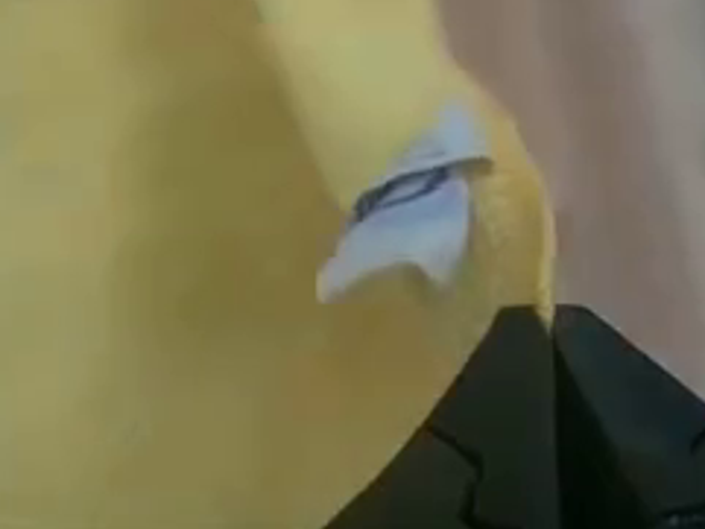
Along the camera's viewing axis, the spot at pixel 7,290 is 18.2 centimetres out.
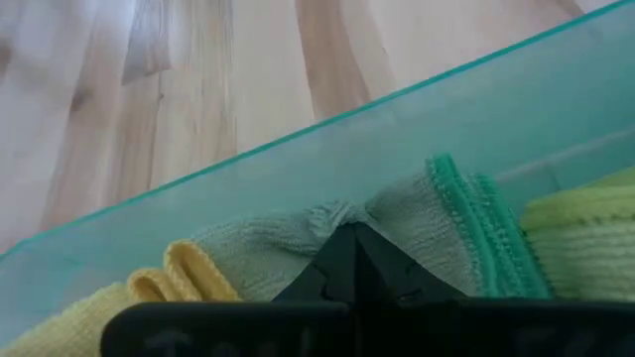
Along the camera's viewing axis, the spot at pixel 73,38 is 25.8 centimetres out.
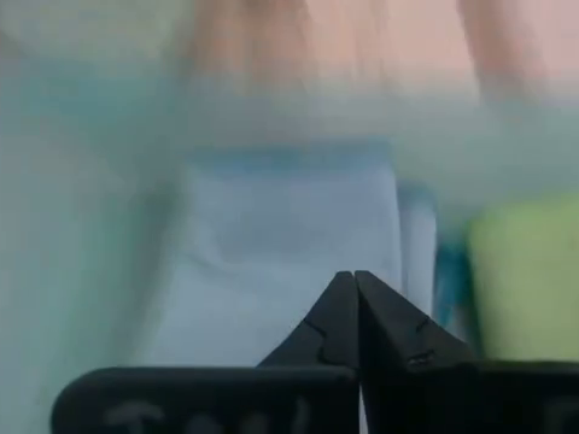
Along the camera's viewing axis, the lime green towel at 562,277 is 13.6 centimetres out.
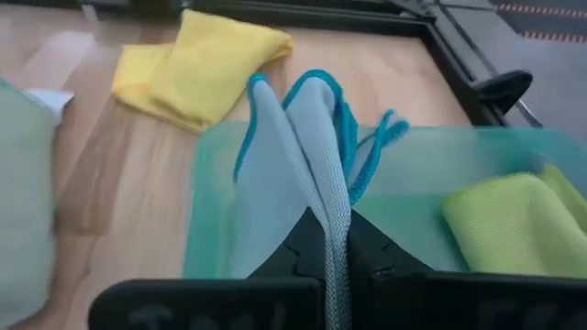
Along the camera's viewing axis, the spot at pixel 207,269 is 18.8 centimetres out.
